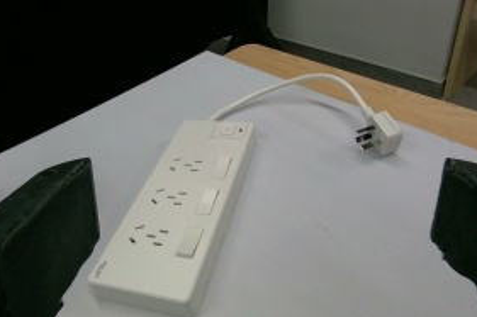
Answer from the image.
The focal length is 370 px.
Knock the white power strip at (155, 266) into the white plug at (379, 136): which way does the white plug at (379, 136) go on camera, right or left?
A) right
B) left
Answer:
A)
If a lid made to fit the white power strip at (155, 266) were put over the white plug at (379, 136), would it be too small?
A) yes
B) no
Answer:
B)
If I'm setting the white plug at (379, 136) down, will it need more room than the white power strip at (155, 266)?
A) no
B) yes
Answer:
A)
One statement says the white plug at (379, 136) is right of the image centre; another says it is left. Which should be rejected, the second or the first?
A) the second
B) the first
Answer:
A)
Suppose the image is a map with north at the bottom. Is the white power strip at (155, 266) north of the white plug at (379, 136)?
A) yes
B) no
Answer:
A)
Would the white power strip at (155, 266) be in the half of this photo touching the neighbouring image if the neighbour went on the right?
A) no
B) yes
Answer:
A)
